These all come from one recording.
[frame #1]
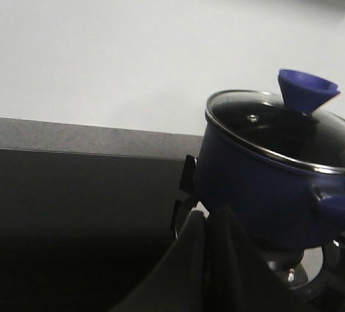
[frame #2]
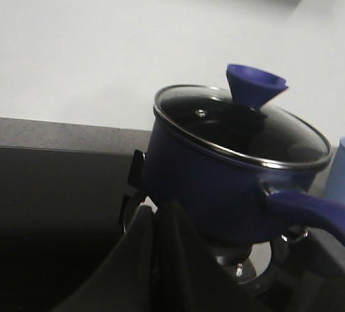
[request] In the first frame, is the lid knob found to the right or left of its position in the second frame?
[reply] right
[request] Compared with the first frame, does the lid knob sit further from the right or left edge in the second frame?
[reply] right
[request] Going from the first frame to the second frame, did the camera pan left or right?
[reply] right
